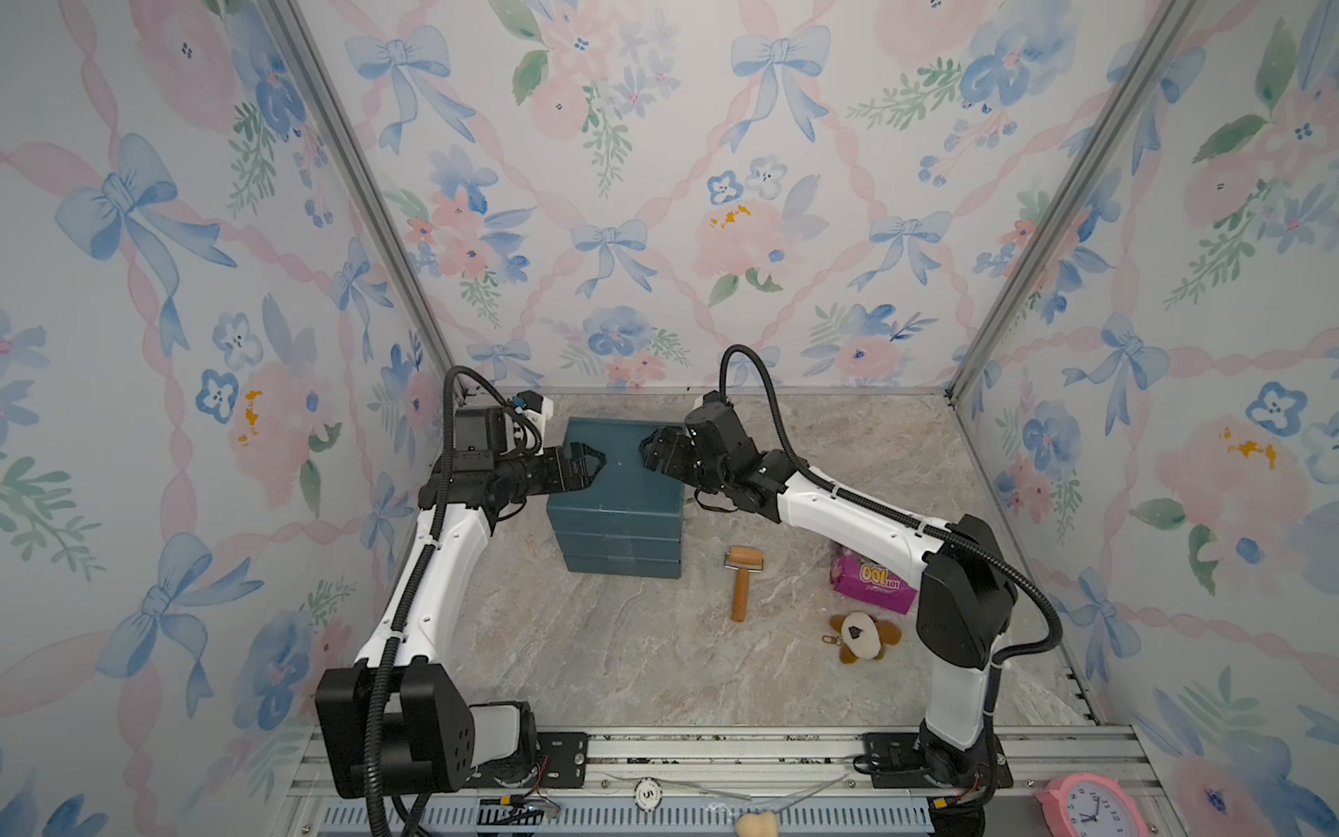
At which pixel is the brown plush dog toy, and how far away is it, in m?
(862, 637), 0.842 m
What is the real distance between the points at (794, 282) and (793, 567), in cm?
56.7
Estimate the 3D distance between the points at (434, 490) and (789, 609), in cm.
61.8
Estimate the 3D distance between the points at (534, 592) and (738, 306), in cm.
69.7
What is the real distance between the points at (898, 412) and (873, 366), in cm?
12.3
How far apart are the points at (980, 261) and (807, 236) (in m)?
0.35
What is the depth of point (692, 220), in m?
0.96
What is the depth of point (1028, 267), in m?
0.99
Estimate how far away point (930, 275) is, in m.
1.05
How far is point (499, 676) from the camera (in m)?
0.83
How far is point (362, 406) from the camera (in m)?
0.91
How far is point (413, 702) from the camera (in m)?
0.40
